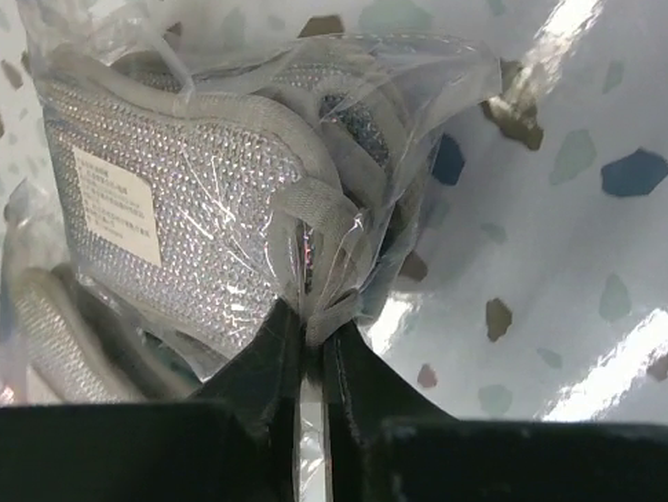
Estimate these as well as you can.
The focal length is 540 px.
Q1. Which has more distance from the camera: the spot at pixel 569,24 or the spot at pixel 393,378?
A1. I'd go with the spot at pixel 569,24.

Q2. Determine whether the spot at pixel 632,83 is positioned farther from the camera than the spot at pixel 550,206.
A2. no

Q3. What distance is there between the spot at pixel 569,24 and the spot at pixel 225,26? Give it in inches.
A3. 4.7 inches or so.

